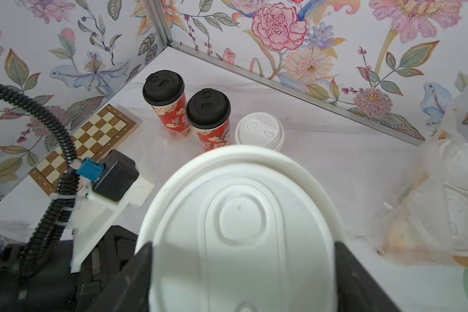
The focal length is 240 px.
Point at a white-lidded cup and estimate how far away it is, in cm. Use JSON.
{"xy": [260, 128], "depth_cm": 43.2}
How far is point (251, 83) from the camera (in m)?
0.749
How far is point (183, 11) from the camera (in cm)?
79.3
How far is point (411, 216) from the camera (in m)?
0.354
